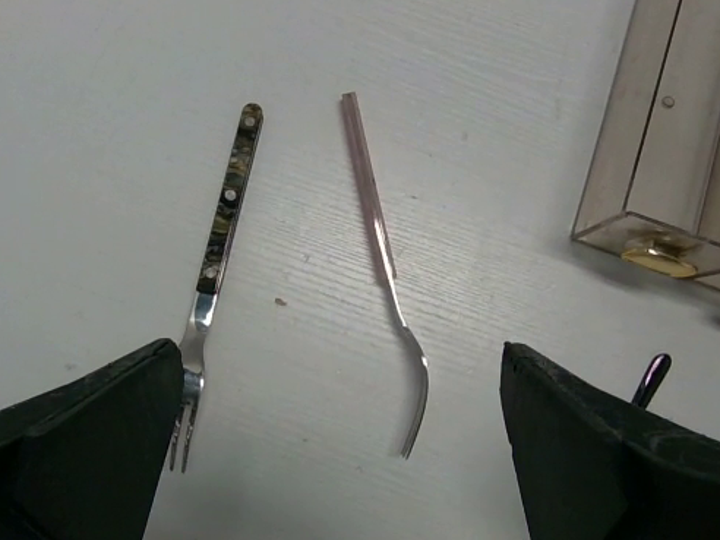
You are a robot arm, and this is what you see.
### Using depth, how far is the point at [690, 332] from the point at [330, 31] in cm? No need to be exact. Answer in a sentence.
It comes to 29 centimeters.

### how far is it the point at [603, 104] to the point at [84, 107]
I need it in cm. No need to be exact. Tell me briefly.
About 32 centimeters.

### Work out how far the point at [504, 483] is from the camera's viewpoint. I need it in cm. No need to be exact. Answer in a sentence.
It's 33 centimeters away.

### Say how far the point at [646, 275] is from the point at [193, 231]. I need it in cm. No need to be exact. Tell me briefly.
Straight line: 28 centimeters.

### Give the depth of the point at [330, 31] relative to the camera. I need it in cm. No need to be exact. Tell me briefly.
Depth: 36 centimeters.

